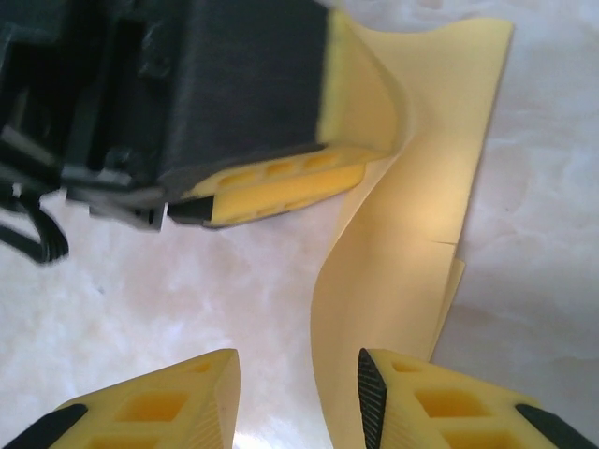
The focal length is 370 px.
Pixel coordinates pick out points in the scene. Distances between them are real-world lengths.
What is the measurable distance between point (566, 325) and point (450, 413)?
0.209 feet

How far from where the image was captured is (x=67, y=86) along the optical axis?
8.1 centimetres

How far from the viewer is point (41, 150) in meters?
0.08

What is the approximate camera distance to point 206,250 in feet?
0.62

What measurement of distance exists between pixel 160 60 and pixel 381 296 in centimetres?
10.5

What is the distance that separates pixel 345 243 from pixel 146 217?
7.7cm

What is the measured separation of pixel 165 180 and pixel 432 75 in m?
0.13

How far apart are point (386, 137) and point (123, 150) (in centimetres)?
6.9

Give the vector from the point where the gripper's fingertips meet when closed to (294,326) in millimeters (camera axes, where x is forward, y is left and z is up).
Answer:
(59, 3, -5)

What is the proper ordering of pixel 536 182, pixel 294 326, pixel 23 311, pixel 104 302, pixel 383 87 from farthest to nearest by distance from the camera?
pixel 23 311, pixel 104 302, pixel 294 326, pixel 536 182, pixel 383 87

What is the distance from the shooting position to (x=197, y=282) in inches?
7.34

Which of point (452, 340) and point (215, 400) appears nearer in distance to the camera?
point (215, 400)

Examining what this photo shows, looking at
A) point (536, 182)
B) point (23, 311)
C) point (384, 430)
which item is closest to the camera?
point (384, 430)

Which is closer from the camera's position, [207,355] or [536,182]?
[207,355]

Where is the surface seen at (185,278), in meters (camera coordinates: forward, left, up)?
(0.191, 0.059, -0.026)

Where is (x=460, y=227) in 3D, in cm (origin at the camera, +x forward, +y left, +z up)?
(13.3, -5.8, 0.0)

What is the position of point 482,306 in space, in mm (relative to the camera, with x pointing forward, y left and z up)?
(122, -61, -26)

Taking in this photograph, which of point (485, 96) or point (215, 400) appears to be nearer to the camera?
point (215, 400)

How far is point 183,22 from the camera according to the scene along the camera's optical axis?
87mm

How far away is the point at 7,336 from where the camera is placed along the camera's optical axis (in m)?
0.25

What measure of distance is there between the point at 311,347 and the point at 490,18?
0.16m

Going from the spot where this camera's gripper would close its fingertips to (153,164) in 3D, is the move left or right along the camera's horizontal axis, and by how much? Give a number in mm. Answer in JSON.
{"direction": "left", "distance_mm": 33}

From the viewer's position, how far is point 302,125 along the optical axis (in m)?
0.08

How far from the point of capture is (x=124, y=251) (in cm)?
22.3

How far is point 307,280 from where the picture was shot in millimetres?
157

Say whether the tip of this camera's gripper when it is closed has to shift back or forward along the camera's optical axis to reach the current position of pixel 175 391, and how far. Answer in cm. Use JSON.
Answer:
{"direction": "back", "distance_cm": 2.3}

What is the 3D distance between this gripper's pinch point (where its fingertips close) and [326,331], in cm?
5.1
